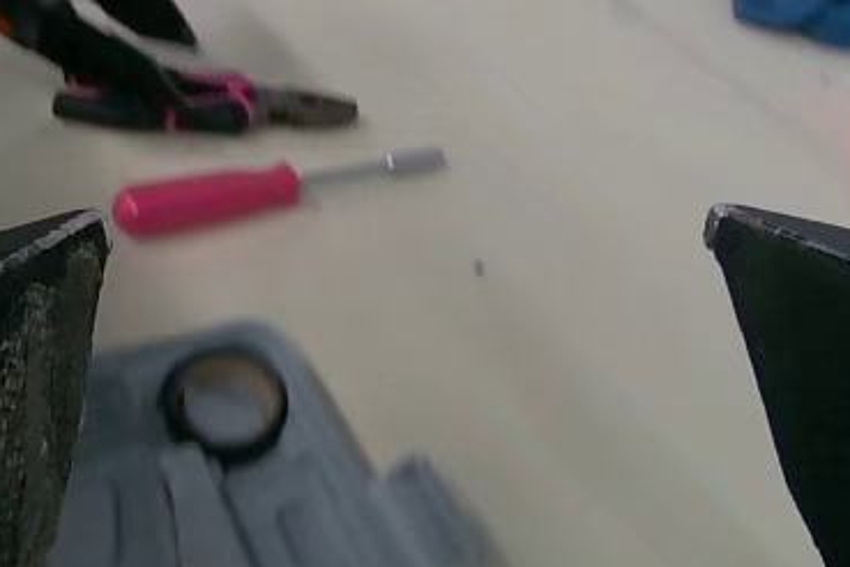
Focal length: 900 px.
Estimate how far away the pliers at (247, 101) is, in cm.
45.2
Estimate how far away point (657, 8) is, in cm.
64.6
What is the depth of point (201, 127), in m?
0.45
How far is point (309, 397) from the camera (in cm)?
30.9
